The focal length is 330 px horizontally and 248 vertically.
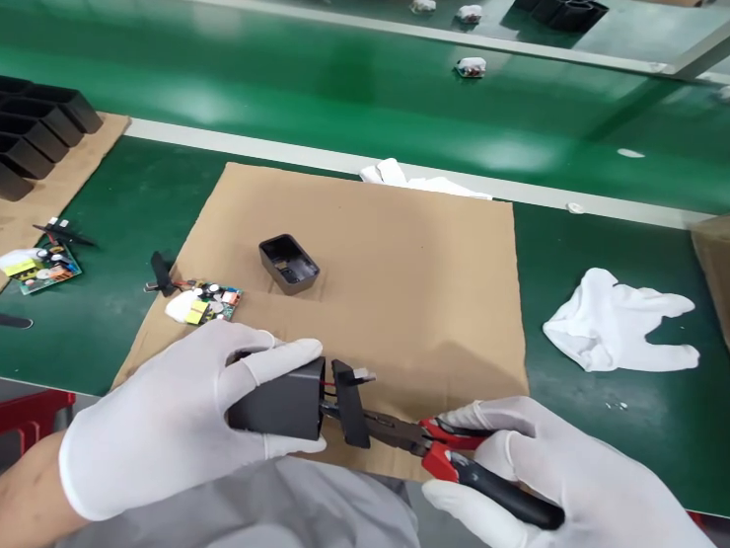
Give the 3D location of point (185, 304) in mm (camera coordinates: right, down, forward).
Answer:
(-152, 36, 259)

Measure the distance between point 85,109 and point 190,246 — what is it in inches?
9.98

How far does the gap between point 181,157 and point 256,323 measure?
10.81 inches

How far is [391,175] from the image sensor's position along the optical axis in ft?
1.281

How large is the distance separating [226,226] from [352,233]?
5.25 inches

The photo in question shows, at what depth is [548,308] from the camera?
0.377 metres

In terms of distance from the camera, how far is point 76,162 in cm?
29.6

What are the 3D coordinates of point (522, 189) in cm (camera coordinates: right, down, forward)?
(18.4, -13.8, 43.3)

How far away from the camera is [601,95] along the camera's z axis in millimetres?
615

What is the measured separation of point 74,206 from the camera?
0.928 ft

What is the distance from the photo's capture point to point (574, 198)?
1.499 feet

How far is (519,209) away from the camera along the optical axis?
418 mm

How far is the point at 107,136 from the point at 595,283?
585 mm

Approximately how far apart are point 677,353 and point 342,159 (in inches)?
16.22

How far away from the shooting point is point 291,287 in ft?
0.994

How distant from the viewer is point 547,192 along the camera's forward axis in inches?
17.54

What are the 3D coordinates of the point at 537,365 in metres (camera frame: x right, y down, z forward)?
(0.148, 0.106, 0.352)
